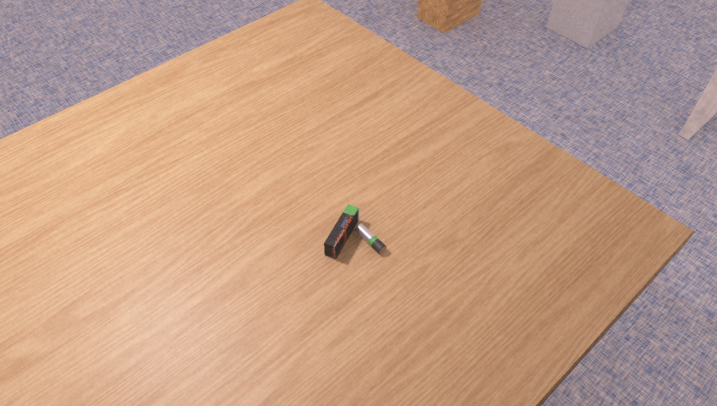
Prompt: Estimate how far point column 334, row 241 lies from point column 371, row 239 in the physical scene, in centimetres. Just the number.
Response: 5.3

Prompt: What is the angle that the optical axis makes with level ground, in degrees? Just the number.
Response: 50

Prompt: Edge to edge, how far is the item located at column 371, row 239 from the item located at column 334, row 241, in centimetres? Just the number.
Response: 0.4

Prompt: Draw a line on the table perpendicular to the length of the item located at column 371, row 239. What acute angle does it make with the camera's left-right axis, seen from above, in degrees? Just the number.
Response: 40

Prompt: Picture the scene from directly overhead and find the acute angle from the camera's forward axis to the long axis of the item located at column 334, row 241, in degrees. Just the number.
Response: 24

